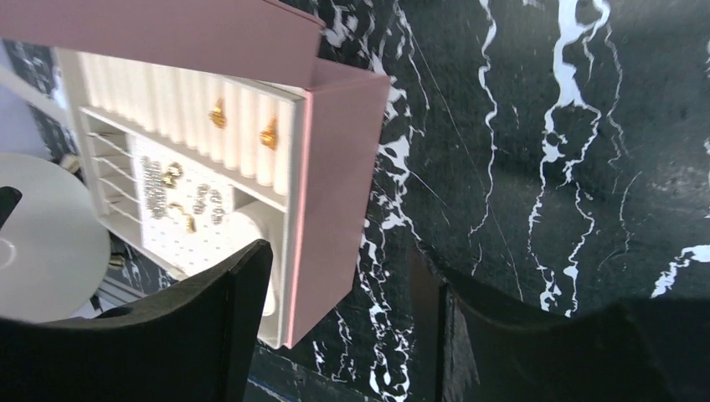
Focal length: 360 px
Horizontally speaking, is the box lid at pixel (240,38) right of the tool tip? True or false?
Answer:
false
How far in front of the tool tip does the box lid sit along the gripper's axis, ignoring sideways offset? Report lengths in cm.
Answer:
4.4cm in the pointing direction.
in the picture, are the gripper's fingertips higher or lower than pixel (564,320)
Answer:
The gripper's fingertips are higher in the picture.
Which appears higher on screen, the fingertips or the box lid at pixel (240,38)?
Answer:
The box lid at pixel (240,38) is higher in the image.
